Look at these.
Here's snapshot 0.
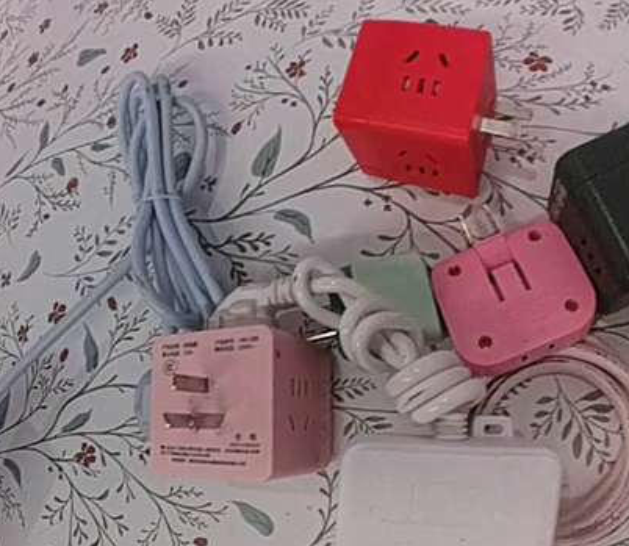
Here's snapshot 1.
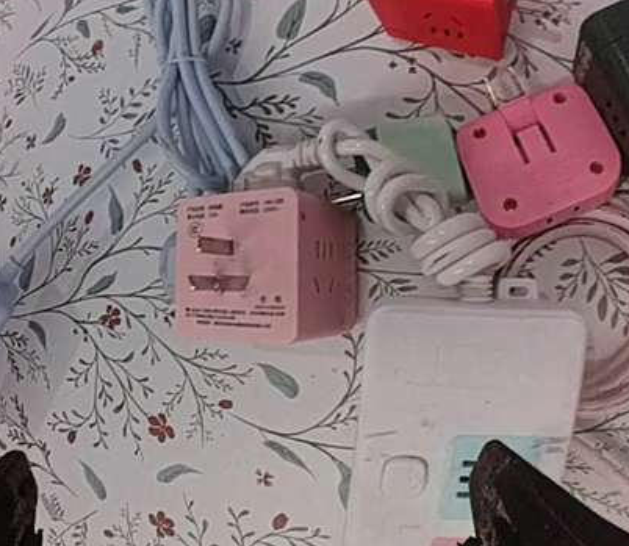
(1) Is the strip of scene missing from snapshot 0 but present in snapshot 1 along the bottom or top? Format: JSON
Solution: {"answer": "bottom"}
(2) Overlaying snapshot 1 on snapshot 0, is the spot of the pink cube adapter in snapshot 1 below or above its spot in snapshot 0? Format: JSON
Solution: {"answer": "above"}
